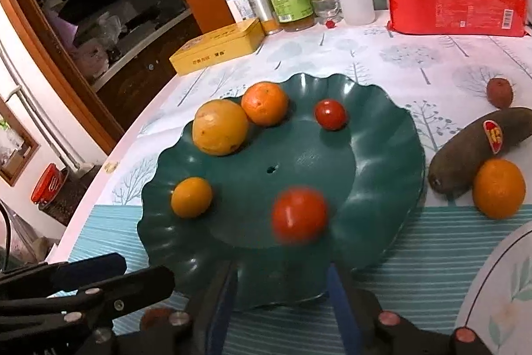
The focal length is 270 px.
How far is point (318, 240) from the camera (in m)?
0.170
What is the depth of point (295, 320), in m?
0.150
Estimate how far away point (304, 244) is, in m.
0.172
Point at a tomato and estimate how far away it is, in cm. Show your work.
Pixel: (299, 211)
Endpoints: (271, 214), (327, 214)
Span in pixels = 327 - 271 = 56 px
True span ≈ 3.4 cm
Depth = focal length × true span / span in pixels = 270 × 3.4 / 56 = 16.4 cm
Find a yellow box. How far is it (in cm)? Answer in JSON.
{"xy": [238, 39], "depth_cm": 41.9}
